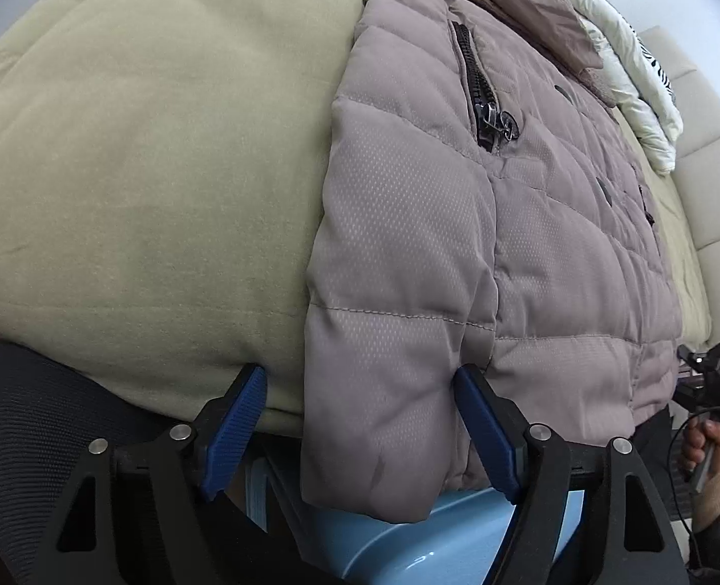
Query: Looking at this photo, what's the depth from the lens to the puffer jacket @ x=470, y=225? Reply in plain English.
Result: Roughly 4 inches.
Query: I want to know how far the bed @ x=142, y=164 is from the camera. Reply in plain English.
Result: Roughly 4 inches.
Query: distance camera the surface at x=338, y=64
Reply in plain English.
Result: 5 inches.
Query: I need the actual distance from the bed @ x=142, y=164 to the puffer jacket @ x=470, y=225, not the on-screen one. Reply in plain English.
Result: About 5 inches, straight-line.
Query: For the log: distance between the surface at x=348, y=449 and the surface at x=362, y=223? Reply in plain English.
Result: My estimate is 3 inches.
